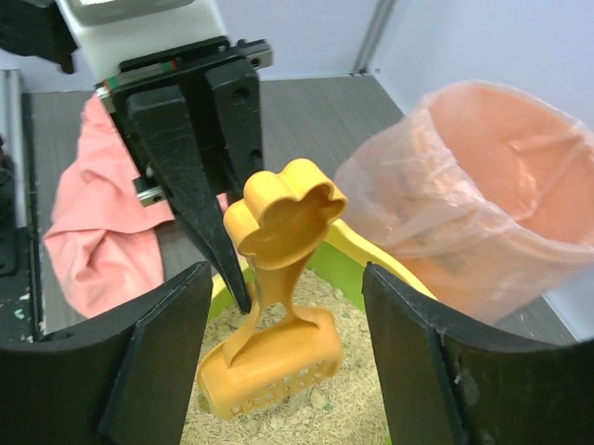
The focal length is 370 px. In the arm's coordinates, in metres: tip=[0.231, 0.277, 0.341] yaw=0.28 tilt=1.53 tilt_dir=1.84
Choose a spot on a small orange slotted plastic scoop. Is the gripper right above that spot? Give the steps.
Small orange slotted plastic scoop: pixel (277, 226)
Where the gripper would land: (286, 270)
Error right in the picture: about -0.011 m
Error up in the picture: about -0.005 m (measured in the arm's xy plane; from this camera angle, the point appears above the landing spot)
Picture right, in the arm's axes = (cos(yaw), sin(yaw)) = (cos(0.28), sin(0.28)) = (0.961, 0.276)
Picture up, in the arm's axes = (-sin(yaw), cos(yaw)) = (-0.276, 0.961)
Move = error right * picture right + error up * picture up = -0.011 * (0.961, 0.276) + (-0.005) * (-0.276, 0.961) = (-0.009, -0.008) m
Goal = tip + move = (0.231, 0.277) + (-0.009, -0.008) = (0.222, 0.269) m
Length of the move = sqrt((-0.009)^2 + (-0.008)^2) = 0.012 m
Lined up (within 0.02 m)? 0.012 < 0.02, so yes
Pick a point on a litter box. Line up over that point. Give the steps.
Litter box: pixel (343, 255)
Where the gripper would land: (286, 270)
Error right in the picture: about 0.124 m
Error up in the picture: about 0.175 m
Picture right, in the arm's axes = (cos(yaw), sin(yaw)) = (cos(0.28), sin(0.28)) = (0.961, 0.276)
Picture up, in the arm's axes = (-sin(yaw), cos(yaw)) = (-0.276, 0.961)
Move = error right * picture right + error up * picture up = 0.124 * (0.961, 0.276) + 0.175 * (-0.276, 0.961) = (0.071, 0.202) m
Goal = tip + move = (0.231, 0.277) + (0.071, 0.202) = (0.302, 0.479) m
Length of the move = sqrt(0.071^2 + 0.202^2) = 0.214 m
Lined up already (within 0.02 m)? 0.214 >= 0.02, so no
